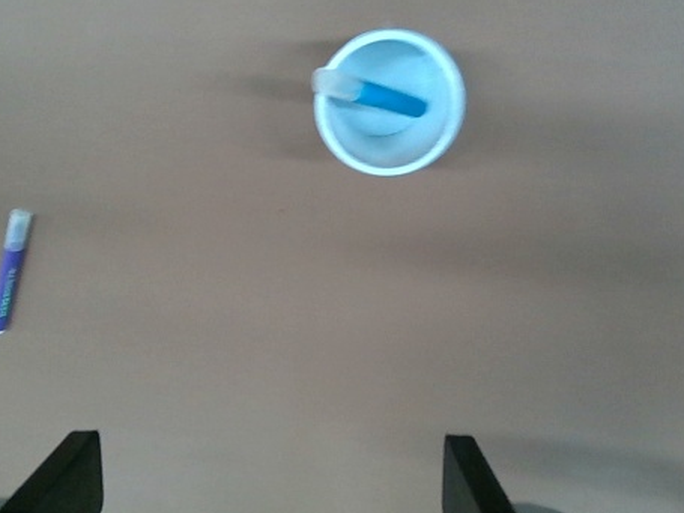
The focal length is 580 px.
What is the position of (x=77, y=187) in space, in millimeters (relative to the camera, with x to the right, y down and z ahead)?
(-228, -59, 488)

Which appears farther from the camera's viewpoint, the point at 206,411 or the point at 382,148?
the point at 206,411

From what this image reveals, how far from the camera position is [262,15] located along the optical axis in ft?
1.413

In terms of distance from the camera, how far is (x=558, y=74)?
1.457 feet

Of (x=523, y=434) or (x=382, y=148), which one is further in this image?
(x=523, y=434)

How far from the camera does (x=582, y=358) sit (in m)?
0.545

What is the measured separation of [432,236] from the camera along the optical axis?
49.9 cm

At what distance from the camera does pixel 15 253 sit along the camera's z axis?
1.652ft

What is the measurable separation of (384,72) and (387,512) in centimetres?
45.0

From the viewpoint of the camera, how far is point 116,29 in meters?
0.436

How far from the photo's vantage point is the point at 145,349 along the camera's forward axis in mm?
552

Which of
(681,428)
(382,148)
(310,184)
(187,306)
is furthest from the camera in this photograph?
(681,428)

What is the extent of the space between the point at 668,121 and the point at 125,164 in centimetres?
43.7

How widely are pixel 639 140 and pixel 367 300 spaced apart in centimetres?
25.6

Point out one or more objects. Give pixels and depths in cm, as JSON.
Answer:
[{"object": "blue marker", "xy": [375, 98], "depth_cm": 38.1}]

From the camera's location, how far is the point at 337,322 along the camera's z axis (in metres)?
0.535

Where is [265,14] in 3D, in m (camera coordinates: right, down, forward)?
(-0.058, -0.183, 0.430)

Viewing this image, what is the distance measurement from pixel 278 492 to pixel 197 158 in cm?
36.3
